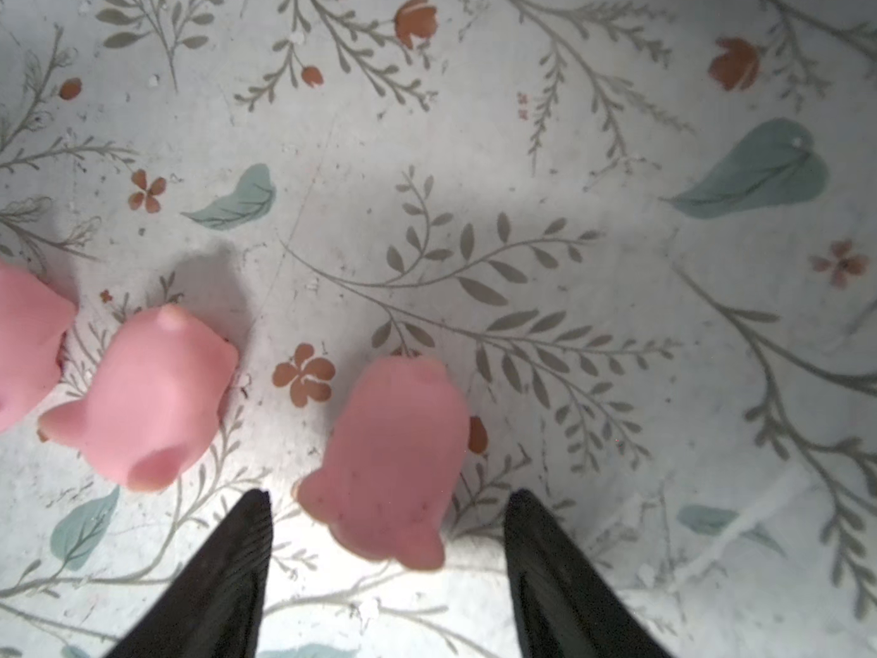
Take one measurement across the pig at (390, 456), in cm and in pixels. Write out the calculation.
True span ≈ 3.0 cm
Edges: (327, 441), (460, 473)
Span in the image = √((460 − 327)² + (473 − 441)²) = 137 px
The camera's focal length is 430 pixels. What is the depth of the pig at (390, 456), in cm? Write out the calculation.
Depth = focal length × true span ÷ span in the image = 430 × 3.0 ÷ 137 = 9.4 cm
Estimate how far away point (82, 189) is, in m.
0.13
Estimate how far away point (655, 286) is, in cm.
10.4
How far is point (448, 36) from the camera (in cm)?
11.1
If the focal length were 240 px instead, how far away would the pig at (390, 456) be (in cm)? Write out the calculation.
Depth = focal length × true span ÷ span in the image = 240 × 3.0 ÷ 137 = 5.3 cm
